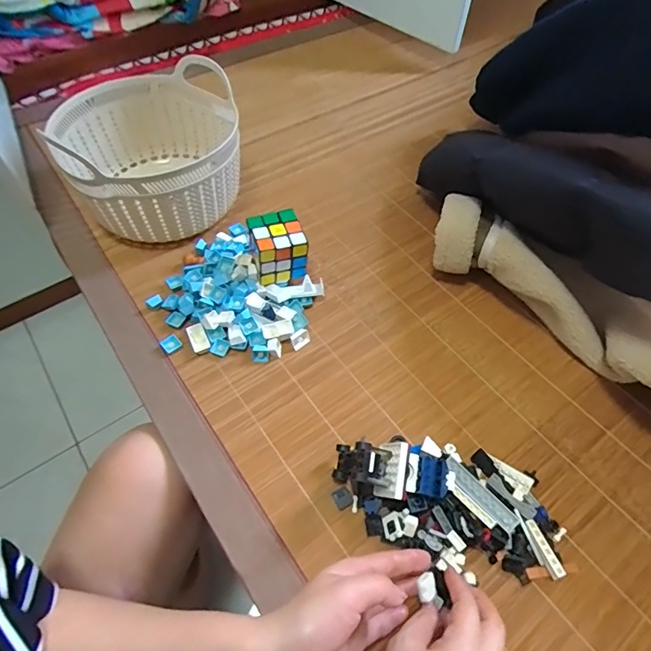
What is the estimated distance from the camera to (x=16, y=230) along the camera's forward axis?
0.810 m

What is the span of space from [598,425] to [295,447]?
1.049 feet

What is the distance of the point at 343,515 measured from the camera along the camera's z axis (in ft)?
1.334

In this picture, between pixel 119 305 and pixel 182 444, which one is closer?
pixel 182 444

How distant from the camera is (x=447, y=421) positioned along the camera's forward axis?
0.464 metres

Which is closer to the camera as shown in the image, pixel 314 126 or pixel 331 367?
pixel 331 367

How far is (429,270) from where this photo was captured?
585 millimetres

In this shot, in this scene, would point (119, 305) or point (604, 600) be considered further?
point (119, 305)

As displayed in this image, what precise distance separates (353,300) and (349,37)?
0.668 m

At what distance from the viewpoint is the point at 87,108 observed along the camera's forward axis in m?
0.550

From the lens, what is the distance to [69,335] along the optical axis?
3.107 feet

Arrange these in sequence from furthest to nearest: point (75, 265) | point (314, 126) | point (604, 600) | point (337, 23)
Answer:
point (337, 23), point (314, 126), point (75, 265), point (604, 600)

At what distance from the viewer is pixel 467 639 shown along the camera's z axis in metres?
0.299

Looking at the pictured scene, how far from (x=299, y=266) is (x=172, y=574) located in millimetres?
361

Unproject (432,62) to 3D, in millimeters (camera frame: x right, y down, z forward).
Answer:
(211, -520, 870)

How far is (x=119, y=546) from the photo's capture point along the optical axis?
1.355ft

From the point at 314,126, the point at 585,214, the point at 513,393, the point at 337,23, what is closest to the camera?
the point at 585,214

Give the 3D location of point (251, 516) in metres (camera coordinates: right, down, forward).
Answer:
(-0.068, 0.176, 0.404)

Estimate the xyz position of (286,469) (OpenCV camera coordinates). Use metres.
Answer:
(-0.038, 0.141, 0.430)

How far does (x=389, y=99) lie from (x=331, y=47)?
0.675 ft

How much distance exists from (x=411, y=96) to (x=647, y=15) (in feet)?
1.323

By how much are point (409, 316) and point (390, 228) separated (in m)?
0.152

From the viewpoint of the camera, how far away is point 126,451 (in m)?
0.439
